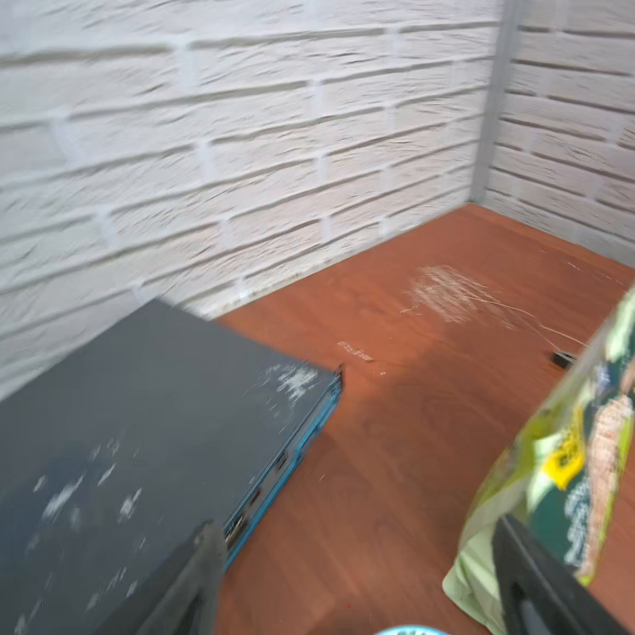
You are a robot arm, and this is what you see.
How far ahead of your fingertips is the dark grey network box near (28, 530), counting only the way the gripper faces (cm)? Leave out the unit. 11.7
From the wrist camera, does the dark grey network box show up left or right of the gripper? left
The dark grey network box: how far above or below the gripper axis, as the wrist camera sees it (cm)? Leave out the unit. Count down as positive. 16.6
